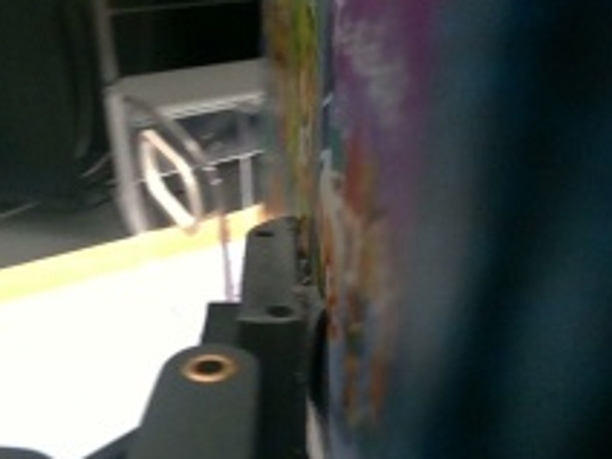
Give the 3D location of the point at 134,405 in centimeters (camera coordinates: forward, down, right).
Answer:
(34.2, 9.8, -9.6)

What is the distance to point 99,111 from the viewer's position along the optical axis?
6.237 ft

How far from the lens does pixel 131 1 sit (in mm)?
1830

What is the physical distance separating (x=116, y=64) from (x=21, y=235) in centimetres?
58.7

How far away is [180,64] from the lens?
199.9 centimetres

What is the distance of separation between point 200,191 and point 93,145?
1774 mm

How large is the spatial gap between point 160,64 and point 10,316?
168.4 centimetres

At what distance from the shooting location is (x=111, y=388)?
0.354m

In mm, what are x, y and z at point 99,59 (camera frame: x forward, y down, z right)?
(1744, -481, -584)

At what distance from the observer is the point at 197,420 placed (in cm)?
6.7

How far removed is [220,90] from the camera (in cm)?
197.7

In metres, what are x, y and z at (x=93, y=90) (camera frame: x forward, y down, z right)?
(1.883, -0.423, -0.649)

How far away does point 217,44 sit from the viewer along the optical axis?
2021 millimetres

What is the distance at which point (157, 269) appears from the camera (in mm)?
459

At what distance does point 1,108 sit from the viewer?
161.2 cm

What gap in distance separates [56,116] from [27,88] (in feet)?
0.329
